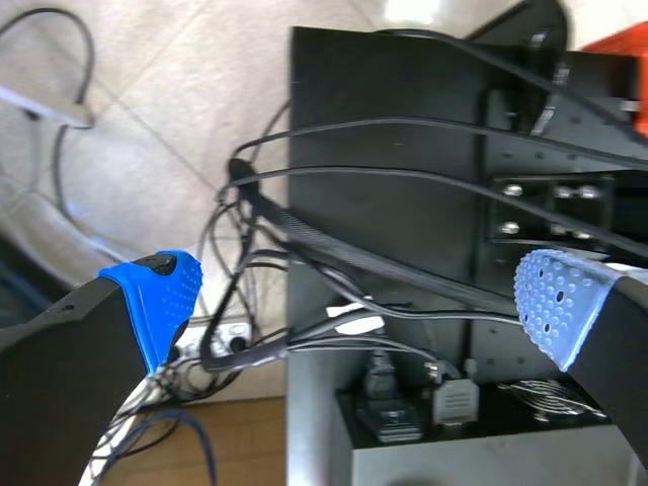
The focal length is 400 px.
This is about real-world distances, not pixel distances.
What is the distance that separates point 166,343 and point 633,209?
0.314m

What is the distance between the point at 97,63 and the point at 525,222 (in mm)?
773

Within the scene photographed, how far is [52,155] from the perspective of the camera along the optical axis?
0.730 meters

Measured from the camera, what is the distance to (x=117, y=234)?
0.769 meters

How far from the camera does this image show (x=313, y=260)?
11.94 inches

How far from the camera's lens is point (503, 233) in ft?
1.085

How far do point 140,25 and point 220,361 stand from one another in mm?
674

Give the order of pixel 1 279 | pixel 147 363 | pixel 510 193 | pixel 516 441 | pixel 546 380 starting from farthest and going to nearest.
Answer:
pixel 1 279
pixel 546 380
pixel 510 193
pixel 516 441
pixel 147 363

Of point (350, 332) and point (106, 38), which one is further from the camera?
point (106, 38)

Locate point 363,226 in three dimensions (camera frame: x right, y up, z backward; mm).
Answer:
(30, 21, -326)

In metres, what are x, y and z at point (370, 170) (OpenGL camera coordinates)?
(0.027, 0.051, -0.253)

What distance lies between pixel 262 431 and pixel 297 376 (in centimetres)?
45.8

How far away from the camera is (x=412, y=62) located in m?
0.312

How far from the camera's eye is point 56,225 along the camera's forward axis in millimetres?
749

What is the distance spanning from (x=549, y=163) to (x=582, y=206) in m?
0.051

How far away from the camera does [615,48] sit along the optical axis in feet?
1.187

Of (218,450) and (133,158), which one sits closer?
(218,450)

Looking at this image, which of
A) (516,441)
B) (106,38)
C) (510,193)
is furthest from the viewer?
(106,38)

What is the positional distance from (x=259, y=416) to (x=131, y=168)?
21.22 inches

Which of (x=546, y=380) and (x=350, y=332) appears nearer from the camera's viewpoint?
(x=350, y=332)

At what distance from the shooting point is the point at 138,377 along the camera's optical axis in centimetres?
9.0

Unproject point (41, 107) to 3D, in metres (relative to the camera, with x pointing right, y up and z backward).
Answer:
(-0.430, 0.216, -0.592)

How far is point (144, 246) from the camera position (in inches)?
30.70
